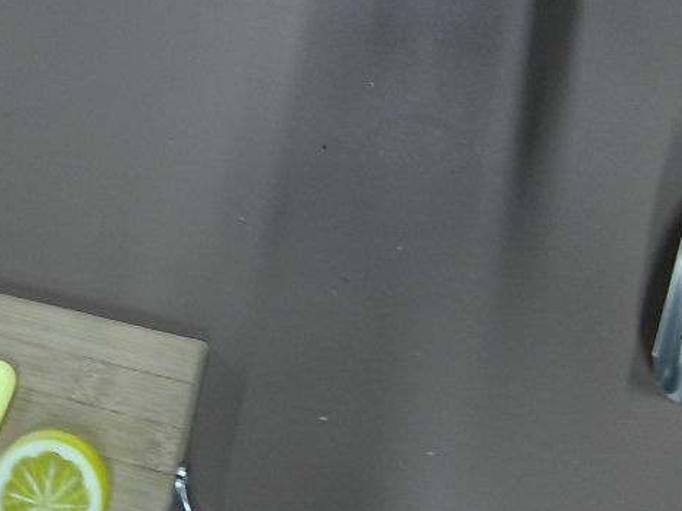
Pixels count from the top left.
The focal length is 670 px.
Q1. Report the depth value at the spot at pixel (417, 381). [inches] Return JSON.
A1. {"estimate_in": 13.8}

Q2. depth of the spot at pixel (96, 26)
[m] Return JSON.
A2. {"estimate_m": 0.378}

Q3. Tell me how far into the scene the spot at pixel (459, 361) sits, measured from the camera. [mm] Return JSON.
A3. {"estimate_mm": 351}

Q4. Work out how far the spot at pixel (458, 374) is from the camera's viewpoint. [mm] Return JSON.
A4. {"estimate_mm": 350}

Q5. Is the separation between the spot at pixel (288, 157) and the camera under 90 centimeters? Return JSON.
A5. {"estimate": true}

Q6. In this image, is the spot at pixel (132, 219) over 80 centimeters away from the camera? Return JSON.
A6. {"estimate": false}

